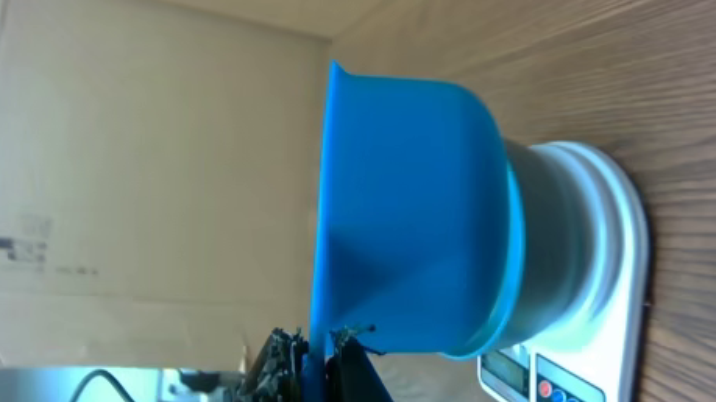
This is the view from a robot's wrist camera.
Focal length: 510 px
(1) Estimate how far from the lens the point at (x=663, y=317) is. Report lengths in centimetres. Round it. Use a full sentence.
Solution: Seen from the camera, the point at (x=663, y=317) lies at a depth of 32 cm.
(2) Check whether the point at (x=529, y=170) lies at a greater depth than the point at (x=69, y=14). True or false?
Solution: false
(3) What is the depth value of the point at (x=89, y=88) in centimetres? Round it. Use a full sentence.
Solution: The estimated depth of the point at (x=89, y=88) from the camera is 89 cm.
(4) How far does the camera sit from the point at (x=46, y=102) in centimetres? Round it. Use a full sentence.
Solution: The camera's distance to the point at (x=46, y=102) comes out to 86 cm.
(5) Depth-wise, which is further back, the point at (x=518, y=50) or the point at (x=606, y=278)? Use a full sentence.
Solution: Between the point at (x=518, y=50) and the point at (x=606, y=278), the greater distance from the camera belongs to the point at (x=518, y=50).
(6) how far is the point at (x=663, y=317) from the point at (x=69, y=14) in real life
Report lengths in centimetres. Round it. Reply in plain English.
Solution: Straight-line distance, the point at (x=69, y=14) to the point at (x=663, y=317): 97 cm.
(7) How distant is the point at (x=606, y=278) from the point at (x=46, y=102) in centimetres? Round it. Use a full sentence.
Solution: The point at (x=46, y=102) and the point at (x=606, y=278) sit about 92 cm from each other.
